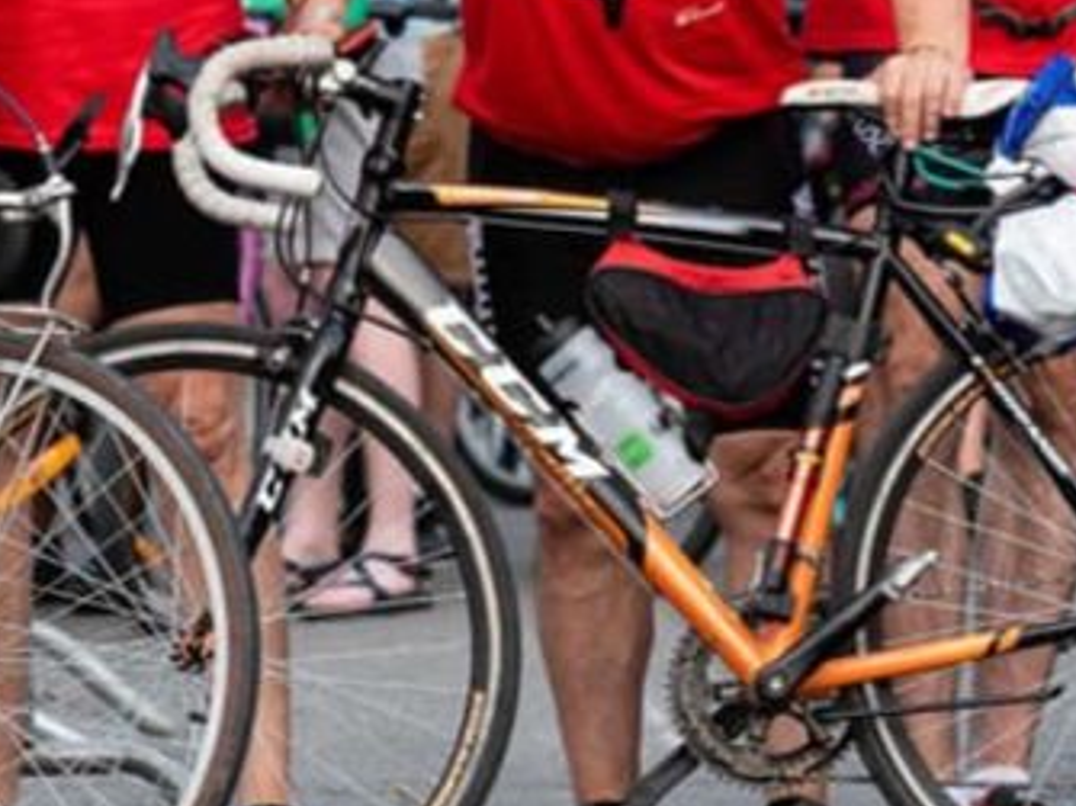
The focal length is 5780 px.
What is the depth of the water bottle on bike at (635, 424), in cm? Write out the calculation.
Edges: (560, 337), (696, 502)
Actual size ≈ 28.0 cm
Size in pixels = √((696 − 560)² + (502 − 337)²) = 214 px
Depth = focal length × actual size ÷ size in pixels = 5780 × 28.0 ÷ 214 = 756.3 cm
